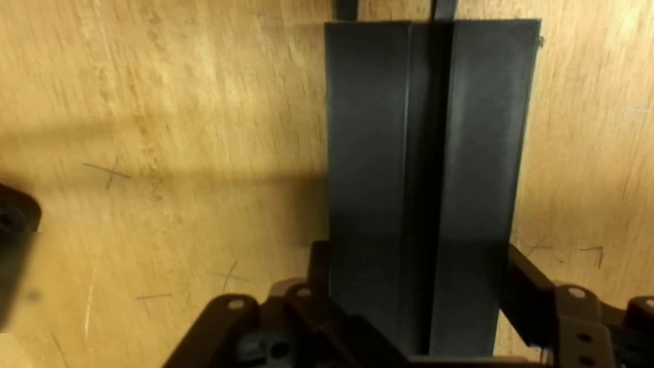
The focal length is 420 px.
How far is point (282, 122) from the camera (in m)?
0.167
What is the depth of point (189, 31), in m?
0.153
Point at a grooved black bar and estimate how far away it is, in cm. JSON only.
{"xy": [495, 44], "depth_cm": 12.2}
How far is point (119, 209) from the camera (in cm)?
18.0
